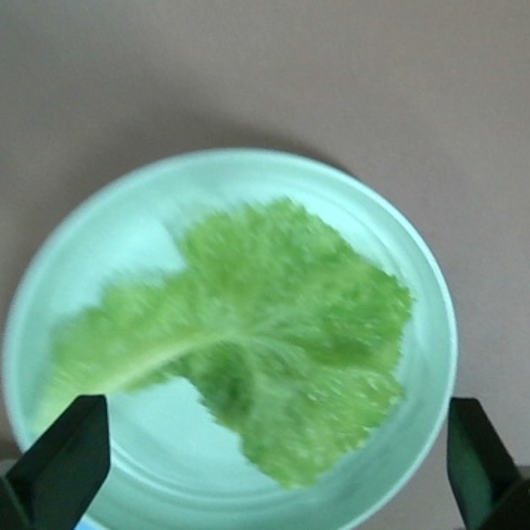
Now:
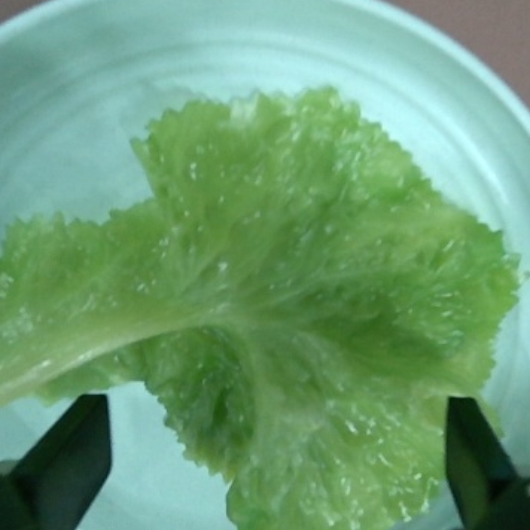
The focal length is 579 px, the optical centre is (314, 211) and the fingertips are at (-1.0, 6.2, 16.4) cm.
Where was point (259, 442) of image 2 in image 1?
[256, 406]
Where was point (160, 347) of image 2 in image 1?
[196, 355]
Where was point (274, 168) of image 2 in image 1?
[258, 248]
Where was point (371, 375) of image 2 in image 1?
[322, 366]
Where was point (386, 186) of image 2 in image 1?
[324, 252]
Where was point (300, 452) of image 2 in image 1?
[281, 411]
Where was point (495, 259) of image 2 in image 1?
[393, 292]
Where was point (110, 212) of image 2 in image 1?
[165, 280]
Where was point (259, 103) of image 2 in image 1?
[246, 210]
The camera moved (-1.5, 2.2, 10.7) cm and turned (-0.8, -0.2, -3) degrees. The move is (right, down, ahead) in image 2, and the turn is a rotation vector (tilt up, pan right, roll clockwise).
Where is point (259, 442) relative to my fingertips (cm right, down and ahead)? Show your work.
Same point in image 1: (256, 406)
Lens distortion: small
Corrected for the turn = (256, 406) rotated by (0.8, 0.2, 3) degrees = (248, 394)
Disparity in y = 394 - 442 = -48 px
Pixels from centre = 394 - 211 = 183 px
Depth = (focal length × move down - pixels from centre × move ahead) / disparity = (579 × 2.2 - 183 × 10.7) / (-48) = (1273.8 - 1958.1) / (-48) = -684.3 / (-48) = 14.3 cm
Right of the camera = (x - centre x) × depth / focal length = (259 - 314) × 14.3 / 579 = -1.4 cm
Down from the camera = (y - centre y) × depth / focal length = (442 - 211) × 14.3 / 579 = 5.7 cm
Offset = (right, down, depth) - fingertips = (-1.4, 5.7, 14.3) - (-1.0, 6.2, 16.4) = (-0.4, -0.5, -2.1) cm
Between the fingers? yes
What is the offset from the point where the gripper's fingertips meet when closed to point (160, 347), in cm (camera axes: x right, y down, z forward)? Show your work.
Same point in image 1: (196, 355)
Lens distortion: small
Corrected for the turn = (196, 355) rotated by (0.8, 0.2, 3) degrees = (191, 340)
Disparity in x = 191 - 160 = 31 px
Pixels from centre = 191 - 314 = -123 px
Depth = (focal length × move right - pixels from centre × move ahead) / disparity = (579 × (-1.5) - (-123) × 10.7) / 31 = (-868.5 - (-1316.1)) / 31 = 447.6 / 31 = 14.4 cm
Right of the camera = (x - centre x) × depth / focal length = (160 - 314) × 14.4 / 579 = -3.8 cm
Down from the camera = (y - centre y) × depth / focal length = (347 - 211) × 14.4 / 579 = 3.4 cm
Offset = (right, down, depth) - fingertips = (-3.8, 3.4, 14.4) - (-1.0, 6.2, 16.4) = (-2.8, -2.8, -2.0) cm
Between the fingers? no
